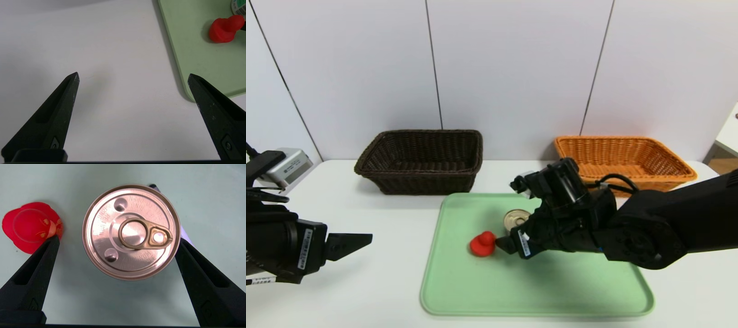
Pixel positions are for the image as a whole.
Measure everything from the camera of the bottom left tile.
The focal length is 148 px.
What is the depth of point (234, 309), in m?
0.060
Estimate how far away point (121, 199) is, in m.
0.106
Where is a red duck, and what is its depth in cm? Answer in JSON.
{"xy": [31, 226], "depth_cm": 10.6}
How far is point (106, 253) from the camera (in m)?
0.106
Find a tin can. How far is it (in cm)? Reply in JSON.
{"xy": [131, 232], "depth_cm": 10.4}
